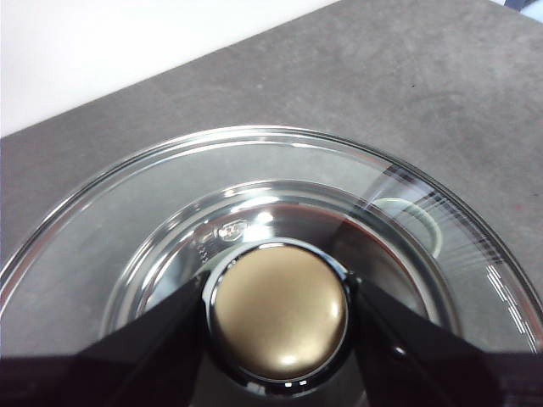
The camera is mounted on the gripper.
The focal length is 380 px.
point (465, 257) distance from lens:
175 mm.
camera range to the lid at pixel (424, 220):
185 mm.
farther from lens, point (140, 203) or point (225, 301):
Point (140, 203).
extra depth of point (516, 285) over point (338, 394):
40 mm.
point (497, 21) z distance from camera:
769 mm.
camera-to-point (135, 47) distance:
623 mm.
